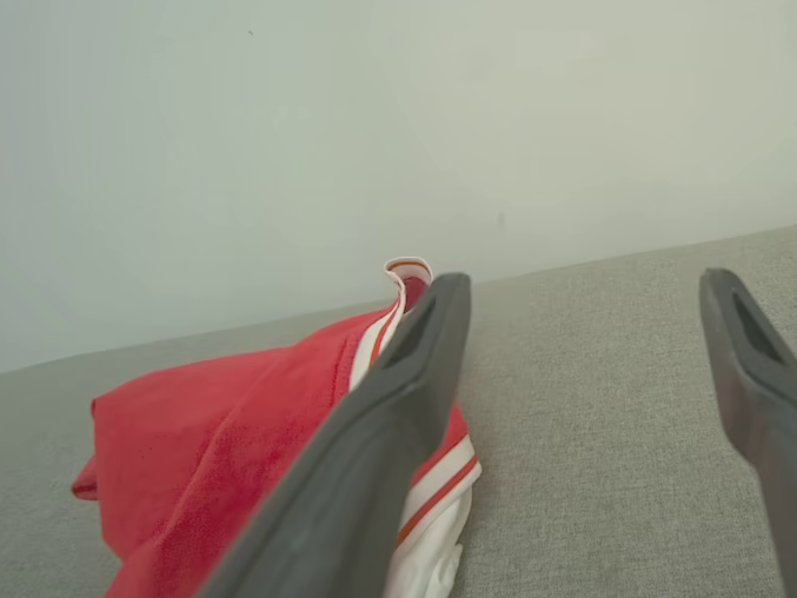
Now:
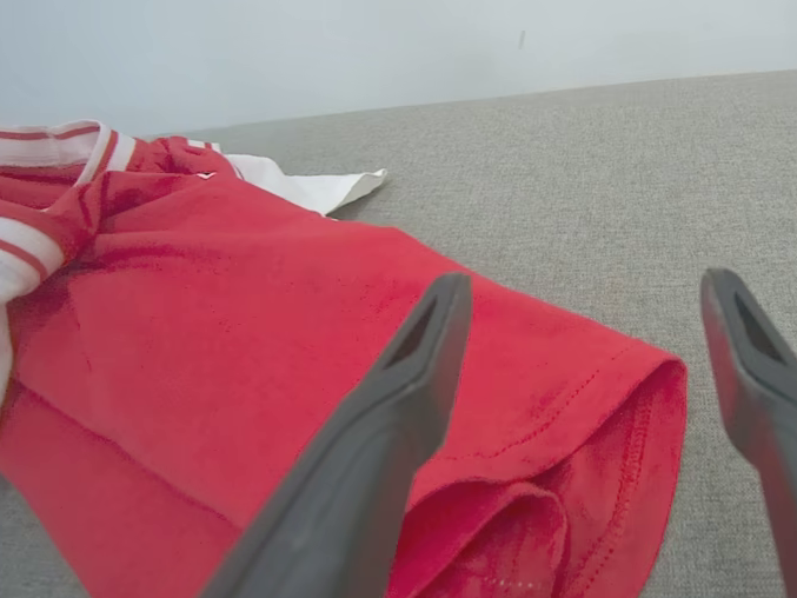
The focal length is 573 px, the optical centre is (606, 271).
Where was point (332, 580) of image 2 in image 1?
on the gripper
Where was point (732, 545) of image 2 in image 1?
out of view
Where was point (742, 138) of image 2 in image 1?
[692, 323]
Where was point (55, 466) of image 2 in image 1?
out of view
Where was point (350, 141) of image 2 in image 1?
hidden
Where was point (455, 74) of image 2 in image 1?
[443, 257]
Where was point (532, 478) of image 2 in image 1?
out of view
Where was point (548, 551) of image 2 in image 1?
out of view
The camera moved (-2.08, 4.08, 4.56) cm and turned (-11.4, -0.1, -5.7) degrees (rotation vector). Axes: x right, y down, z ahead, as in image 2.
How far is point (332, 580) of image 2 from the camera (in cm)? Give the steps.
In image 1: it moves with the camera, so can't triangulate
Depth by eye ≈ 6.0 cm
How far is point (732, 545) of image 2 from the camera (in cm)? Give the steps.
In image 1: out of view, so can't triangulate
Depth by eye ≈ 16.1 cm
